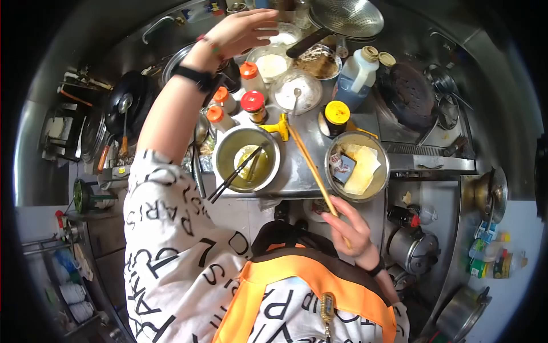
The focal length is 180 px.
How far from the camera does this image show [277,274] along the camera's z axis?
189mm

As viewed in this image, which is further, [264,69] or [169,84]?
[264,69]

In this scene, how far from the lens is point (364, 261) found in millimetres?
308

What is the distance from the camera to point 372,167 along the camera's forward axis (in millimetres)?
549

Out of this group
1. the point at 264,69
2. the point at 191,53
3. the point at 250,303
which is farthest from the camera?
the point at 264,69

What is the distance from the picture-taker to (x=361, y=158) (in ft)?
1.83

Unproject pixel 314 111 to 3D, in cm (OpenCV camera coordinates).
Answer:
(11.8, -23.3, 57.4)

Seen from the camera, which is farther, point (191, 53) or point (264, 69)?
point (264, 69)

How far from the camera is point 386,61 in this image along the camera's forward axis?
13.11 inches

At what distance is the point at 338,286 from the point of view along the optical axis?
20.6 centimetres

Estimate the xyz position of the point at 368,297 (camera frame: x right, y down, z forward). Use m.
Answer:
(0.127, 0.171, 0.187)

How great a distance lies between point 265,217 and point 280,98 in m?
1.06

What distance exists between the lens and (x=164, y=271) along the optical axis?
0.12 metres

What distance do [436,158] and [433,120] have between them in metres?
0.20

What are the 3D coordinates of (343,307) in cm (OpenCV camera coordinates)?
(8.4, 17.1, 17.5)

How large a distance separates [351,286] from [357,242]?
87mm

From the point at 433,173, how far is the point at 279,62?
1.07 m

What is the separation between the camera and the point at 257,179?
567 mm

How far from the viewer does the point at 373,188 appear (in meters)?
0.52

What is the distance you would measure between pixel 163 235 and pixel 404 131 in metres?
0.94

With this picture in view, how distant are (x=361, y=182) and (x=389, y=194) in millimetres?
977

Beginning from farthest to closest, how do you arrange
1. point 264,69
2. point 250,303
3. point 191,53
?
point 264,69 > point 191,53 > point 250,303
